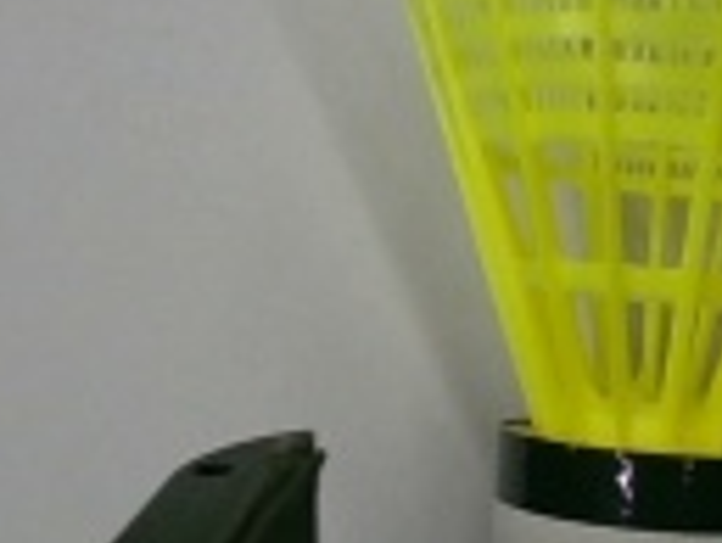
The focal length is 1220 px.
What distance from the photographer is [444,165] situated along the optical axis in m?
0.134

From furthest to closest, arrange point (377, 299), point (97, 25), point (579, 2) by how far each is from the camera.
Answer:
point (97, 25) > point (377, 299) > point (579, 2)

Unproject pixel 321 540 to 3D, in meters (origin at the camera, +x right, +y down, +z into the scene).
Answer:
(-0.004, 0.028, 0.125)

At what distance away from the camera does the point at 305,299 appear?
134 mm

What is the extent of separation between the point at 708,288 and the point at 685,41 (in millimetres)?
19

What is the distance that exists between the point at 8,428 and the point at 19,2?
2.05 inches

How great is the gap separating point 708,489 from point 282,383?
0.174 feet

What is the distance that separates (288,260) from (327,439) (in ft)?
0.068

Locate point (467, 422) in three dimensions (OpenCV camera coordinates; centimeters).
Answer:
(1.1, 1.5, 12.4)

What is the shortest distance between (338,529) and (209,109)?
0.051 meters

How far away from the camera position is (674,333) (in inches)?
3.45

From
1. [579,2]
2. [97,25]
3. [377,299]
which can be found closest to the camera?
[579,2]

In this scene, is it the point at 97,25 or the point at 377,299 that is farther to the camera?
the point at 97,25

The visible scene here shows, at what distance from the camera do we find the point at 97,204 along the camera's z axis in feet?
0.479

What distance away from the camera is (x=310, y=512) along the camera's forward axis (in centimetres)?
8.9

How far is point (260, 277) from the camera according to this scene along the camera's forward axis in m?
0.137

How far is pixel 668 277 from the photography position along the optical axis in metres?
0.088

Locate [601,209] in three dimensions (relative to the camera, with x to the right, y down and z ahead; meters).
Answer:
(0.017, -0.004, 0.085)

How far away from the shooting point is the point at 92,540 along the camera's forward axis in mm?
133

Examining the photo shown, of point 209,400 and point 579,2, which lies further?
point 209,400

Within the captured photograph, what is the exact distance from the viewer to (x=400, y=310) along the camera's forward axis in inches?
5.12

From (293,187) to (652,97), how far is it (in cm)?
5.4
